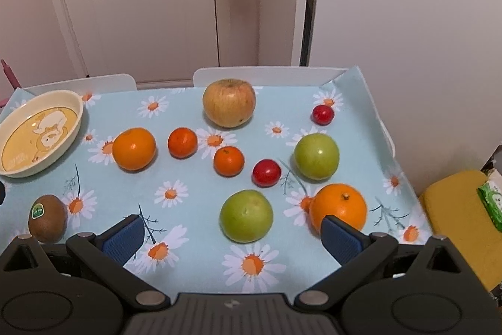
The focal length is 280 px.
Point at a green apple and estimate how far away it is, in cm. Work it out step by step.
Pixel: (246, 214)
Opposite edges: (219, 223), (272, 209)
Apparent size = √((272 − 219)² + (223 − 209)²) = 55 px
Actual size ≈ 5.4 cm
Distance = focal length × actual size / apparent size = 280 × 5.4 / 55 = 27.5 cm
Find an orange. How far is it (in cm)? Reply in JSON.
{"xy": [134, 147], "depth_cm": 32.9}
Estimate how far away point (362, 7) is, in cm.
42.0
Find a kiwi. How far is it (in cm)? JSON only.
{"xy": [48, 217], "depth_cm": 26.3}
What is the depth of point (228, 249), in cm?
27.6
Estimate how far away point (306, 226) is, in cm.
29.0
